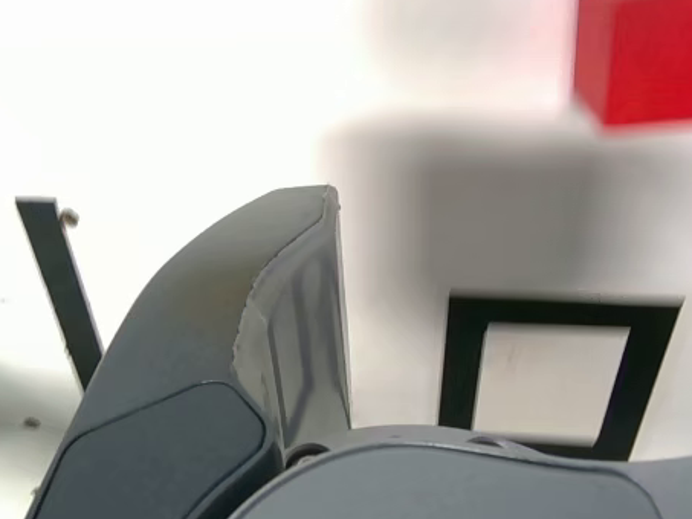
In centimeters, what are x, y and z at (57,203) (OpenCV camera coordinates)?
(-12.6, -2.4, 25.5)

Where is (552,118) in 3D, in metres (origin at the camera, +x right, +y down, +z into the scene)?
(0.075, -0.051, 0.216)

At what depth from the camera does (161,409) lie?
7.4 cm

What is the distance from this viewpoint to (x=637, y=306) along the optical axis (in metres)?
0.256

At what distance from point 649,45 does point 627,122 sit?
0.072 feet

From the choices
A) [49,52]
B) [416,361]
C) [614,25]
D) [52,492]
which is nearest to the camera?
[52,492]

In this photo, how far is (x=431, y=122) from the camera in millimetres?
221

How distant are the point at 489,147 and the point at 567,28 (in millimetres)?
48

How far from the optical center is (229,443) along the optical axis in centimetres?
6.9

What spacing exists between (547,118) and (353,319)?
0.120 m

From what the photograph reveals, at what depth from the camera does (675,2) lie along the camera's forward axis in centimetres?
15.9

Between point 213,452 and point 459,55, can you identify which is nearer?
point 213,452

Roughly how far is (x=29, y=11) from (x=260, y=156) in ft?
0.324

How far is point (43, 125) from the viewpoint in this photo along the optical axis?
0.236 metres

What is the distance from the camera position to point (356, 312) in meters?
0.271

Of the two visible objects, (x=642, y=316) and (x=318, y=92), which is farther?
(x=642, y=316)

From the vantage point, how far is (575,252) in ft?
0.805

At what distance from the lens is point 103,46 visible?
21.6cm

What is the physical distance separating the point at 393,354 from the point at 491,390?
5.1 centimetres

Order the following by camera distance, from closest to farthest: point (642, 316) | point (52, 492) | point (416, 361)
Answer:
point (52, 492) < point (642, 316) < point (416, 361)

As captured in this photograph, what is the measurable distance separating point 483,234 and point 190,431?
192 millimetres

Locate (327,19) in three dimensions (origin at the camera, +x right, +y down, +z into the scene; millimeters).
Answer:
(-6, -83, 204)
